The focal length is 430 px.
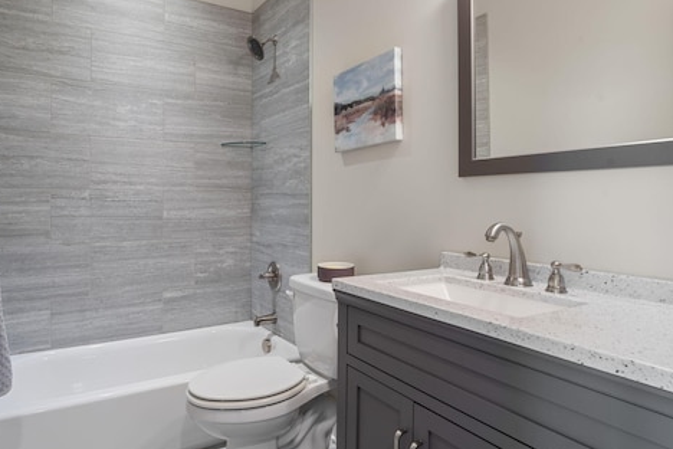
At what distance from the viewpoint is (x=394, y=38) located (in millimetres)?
1813

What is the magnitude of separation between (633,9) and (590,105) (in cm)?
24

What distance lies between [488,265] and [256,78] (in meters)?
2.08

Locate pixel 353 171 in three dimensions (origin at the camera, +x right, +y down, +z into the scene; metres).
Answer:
(0.07, -0.25, 2.06)

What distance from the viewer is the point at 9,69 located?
6.88ft

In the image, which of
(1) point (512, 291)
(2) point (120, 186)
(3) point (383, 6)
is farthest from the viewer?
(2) point (120, 186)

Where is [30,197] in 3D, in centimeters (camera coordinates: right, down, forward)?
(-165, -14, 217)

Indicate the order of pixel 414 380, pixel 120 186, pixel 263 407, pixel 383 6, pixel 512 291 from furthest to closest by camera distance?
pixel 120 186
pixel 383 6
pixel 263 407
pixel 512 291
pixel 414 380

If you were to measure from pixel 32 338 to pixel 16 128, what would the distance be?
113 centimetres

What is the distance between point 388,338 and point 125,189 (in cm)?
196

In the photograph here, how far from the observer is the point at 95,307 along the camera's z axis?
236cm

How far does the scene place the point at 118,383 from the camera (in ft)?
7.66

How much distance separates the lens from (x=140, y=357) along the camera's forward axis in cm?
242

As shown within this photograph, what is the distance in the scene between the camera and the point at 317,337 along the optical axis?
1.77 metres

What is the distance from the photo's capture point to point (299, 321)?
1871 millimetres

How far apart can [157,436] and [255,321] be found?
33.1 inches

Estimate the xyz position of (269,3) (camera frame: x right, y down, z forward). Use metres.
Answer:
(-0.43, -1.39, 2.69)

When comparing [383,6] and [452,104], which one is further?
[383,6]

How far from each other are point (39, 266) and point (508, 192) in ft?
7.59

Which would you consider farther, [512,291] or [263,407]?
[263,407]

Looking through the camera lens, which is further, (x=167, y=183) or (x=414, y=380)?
(x=167, y=183)

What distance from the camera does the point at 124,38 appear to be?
2.43 meters

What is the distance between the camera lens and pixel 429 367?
1042mm
